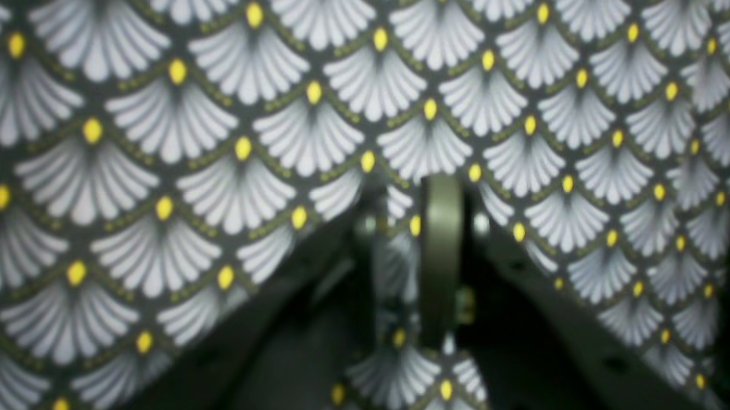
camera depth of pixel (496,143) = 14.7 centimeters
sensor-to-pixel (22,96) distance = 12.6 centimeters
dist pixel (22,96) to pixel (496,143) = 14.0 centimeters
pixel (199,27) depth from viewpoint = 13.2 centimeters
pixel (724,56) depth = 16.0 centimeters
